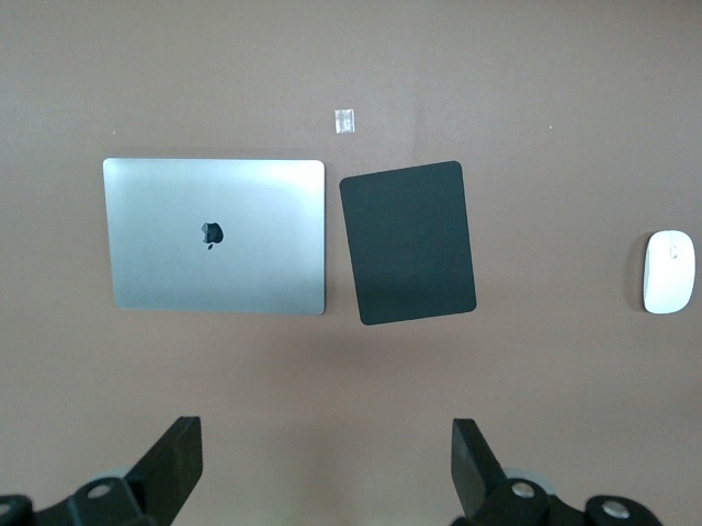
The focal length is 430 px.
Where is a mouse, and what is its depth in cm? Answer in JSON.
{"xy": [669, 267], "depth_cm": 55.2}
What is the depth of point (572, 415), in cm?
61.1
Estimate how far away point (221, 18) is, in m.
0.535
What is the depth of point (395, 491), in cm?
65.0
